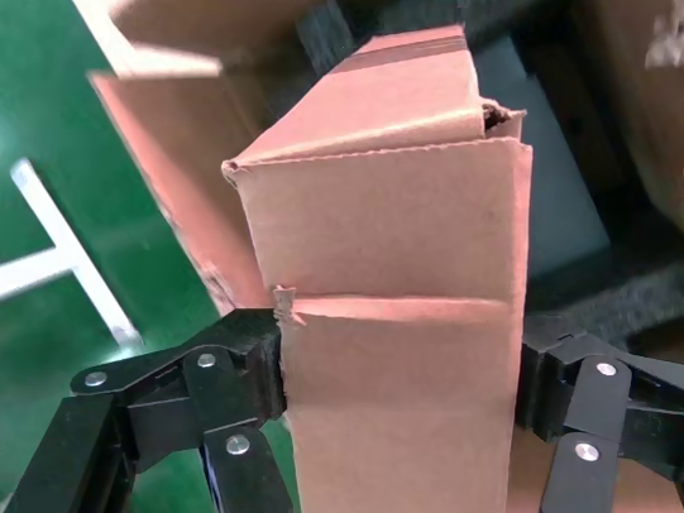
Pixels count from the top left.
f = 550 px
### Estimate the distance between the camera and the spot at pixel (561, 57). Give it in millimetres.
Around 501 mm

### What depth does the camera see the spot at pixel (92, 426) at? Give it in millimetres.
Around 102 mm

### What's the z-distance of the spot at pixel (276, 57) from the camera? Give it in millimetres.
Around 537 mm

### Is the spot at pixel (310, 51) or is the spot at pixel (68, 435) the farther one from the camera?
The spot at pixel (310, 51)

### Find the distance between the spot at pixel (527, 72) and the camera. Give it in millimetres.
Around 472 mm

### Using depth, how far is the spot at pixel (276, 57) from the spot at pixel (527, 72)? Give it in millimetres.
Around 234 mm

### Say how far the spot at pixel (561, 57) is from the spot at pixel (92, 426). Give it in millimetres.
Around 515 mm

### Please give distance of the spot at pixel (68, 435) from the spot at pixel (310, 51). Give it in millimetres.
Around 437 mm

